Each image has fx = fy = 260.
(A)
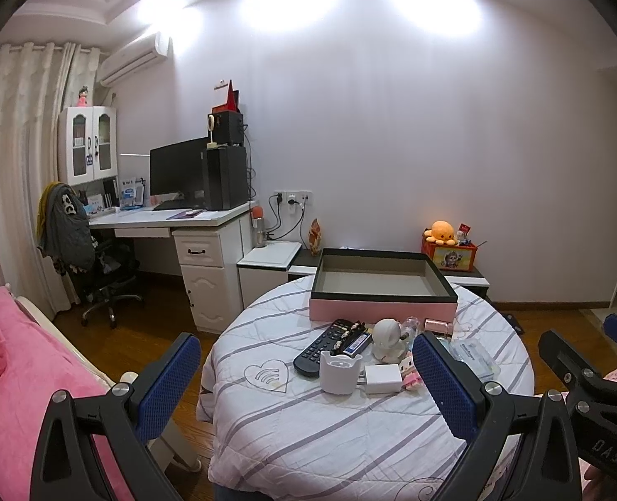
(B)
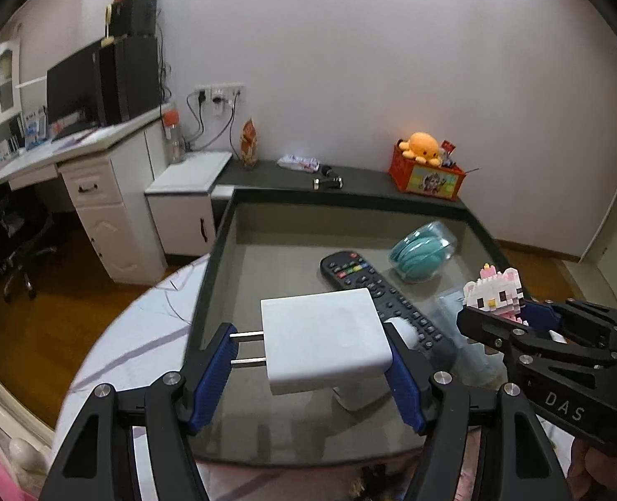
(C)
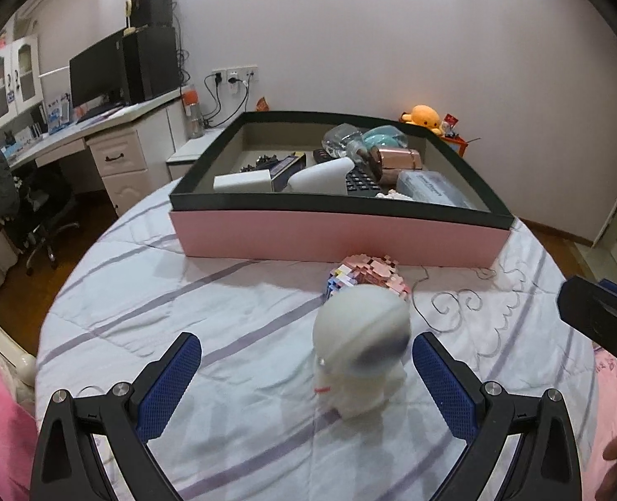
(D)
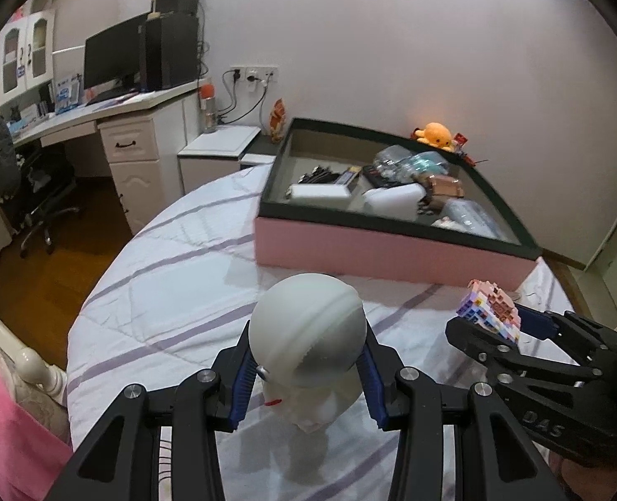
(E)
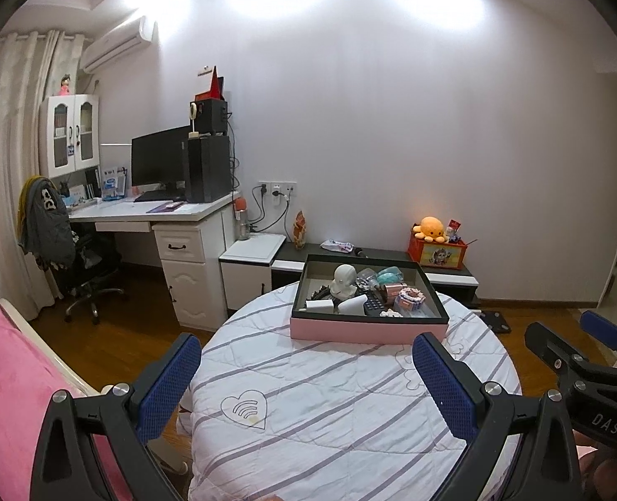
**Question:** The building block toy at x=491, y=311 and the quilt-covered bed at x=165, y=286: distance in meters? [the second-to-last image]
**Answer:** About 0.23 metres

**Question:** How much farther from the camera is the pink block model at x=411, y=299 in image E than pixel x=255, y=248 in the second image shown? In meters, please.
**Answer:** 0.18 metres

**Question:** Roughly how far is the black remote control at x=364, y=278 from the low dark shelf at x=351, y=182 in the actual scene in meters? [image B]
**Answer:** About 0.95 metres

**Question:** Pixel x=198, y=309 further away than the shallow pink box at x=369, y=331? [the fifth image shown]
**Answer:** Yes

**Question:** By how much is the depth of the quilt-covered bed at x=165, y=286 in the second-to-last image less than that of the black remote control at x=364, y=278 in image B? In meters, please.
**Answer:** 0.05 metres

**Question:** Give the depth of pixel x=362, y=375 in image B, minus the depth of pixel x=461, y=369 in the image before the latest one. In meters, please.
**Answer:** -0.06 metres

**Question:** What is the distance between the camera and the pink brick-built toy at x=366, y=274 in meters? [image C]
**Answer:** About 0.17 metres

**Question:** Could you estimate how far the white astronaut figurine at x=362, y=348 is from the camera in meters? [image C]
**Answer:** About 0.09 metres

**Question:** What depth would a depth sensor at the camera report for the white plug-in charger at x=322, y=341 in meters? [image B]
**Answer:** About 0.09 metres

